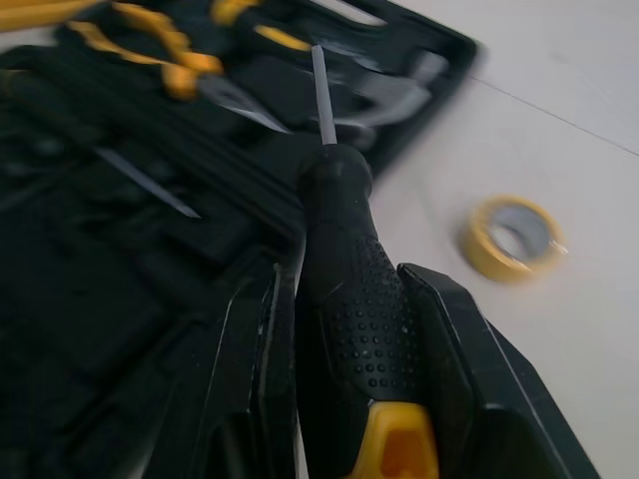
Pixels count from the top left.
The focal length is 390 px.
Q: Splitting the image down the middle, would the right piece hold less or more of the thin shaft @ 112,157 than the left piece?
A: less
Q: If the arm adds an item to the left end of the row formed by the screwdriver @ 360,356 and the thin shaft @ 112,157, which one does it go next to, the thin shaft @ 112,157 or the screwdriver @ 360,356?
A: the thin shaft
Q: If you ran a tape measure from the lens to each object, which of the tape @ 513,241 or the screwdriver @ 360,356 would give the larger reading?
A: the tape
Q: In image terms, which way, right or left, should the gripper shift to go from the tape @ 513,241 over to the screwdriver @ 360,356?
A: left
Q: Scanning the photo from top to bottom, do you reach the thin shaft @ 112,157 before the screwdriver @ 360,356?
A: yes
